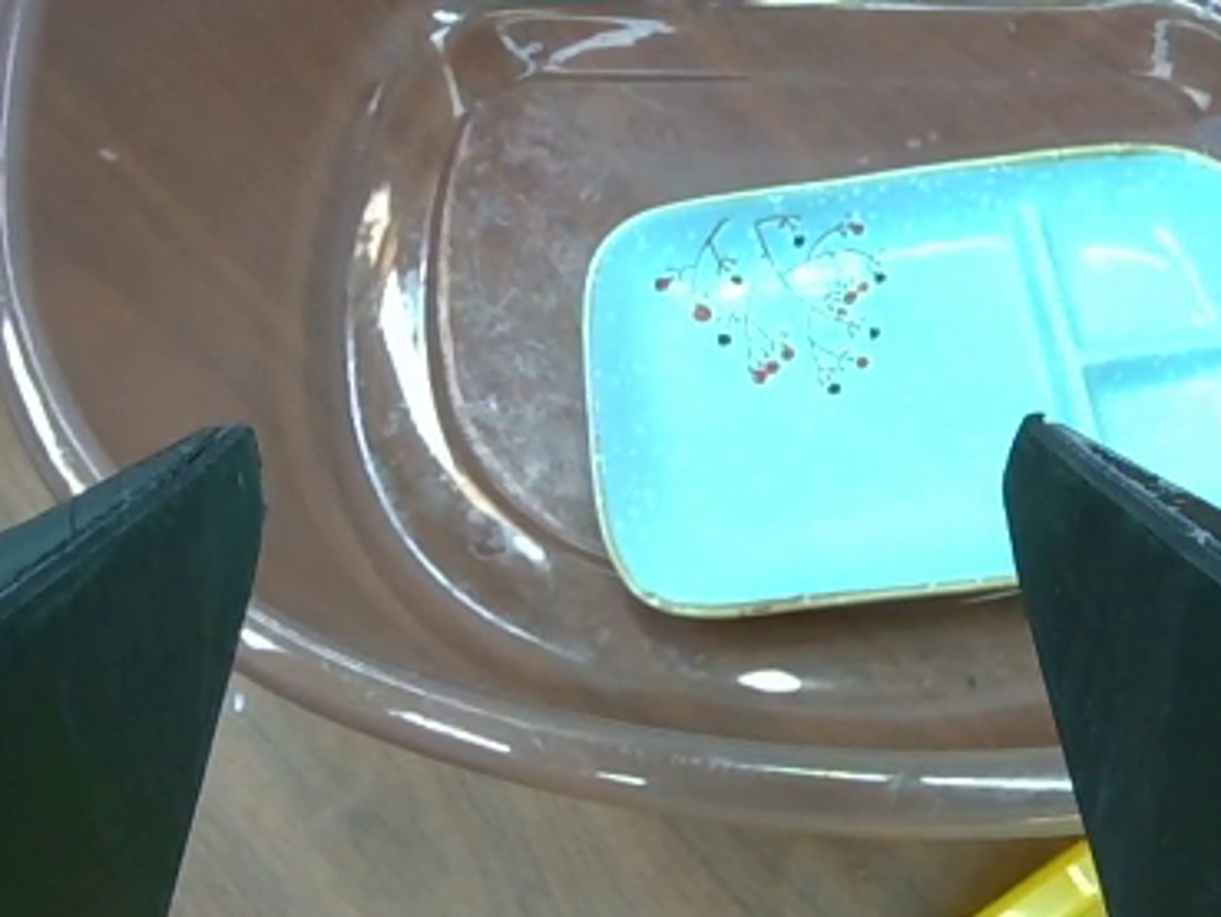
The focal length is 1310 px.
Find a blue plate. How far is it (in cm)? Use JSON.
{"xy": [818, 359], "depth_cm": 41.3}
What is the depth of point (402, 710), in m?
0.232
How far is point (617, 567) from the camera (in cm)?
37.2
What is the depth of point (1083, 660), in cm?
12.5
